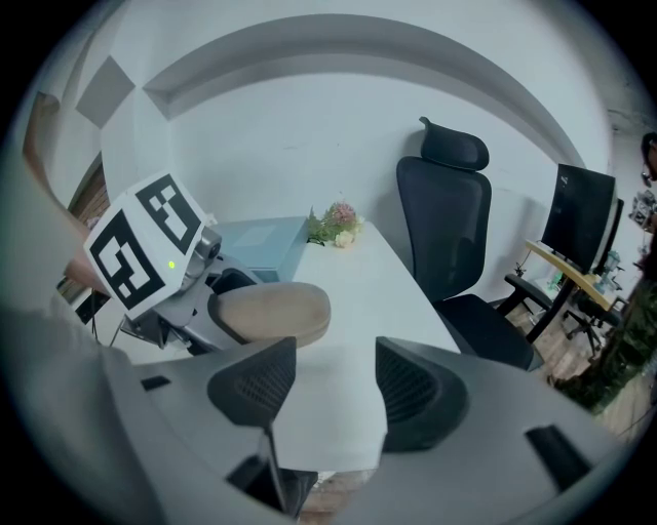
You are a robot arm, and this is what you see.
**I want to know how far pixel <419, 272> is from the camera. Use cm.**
50.8 cm

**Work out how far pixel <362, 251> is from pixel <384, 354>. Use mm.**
315 mm

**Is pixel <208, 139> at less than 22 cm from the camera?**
no

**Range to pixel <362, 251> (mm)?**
386 mm

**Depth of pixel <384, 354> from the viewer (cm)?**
8.5 cm

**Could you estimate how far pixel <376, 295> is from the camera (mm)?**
255 mm

